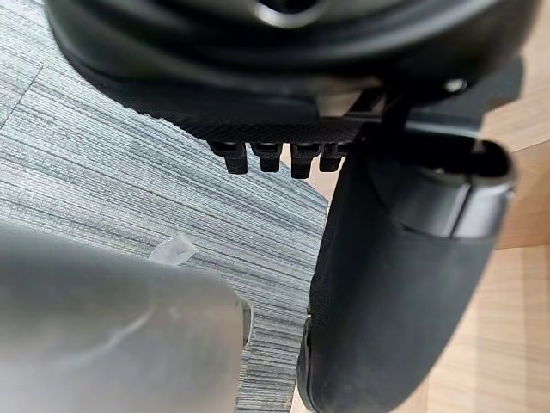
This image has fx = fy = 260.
How far away does the spot at pixel (x=323, y=277) sit from the point where this was shot?
A: 45.1 cm B: 12.5 cm C: 6.6 cm D: 23.8 cm
Answer:
C
How far do you reckon the spot at pixel (x=167, y=148) is from the spot at pixel (x=279, y=297)?
A: 37.9 cm B: 59.4 cm
Answer:
A
Need to know the nearer one: the spot at pixel (x=291, y=186) or the spot at pixel (x=167, y=148).
A: the spot at pixel (x=291, y=186) B: the spot at pixel (x=167, y=148)
Answer:
B
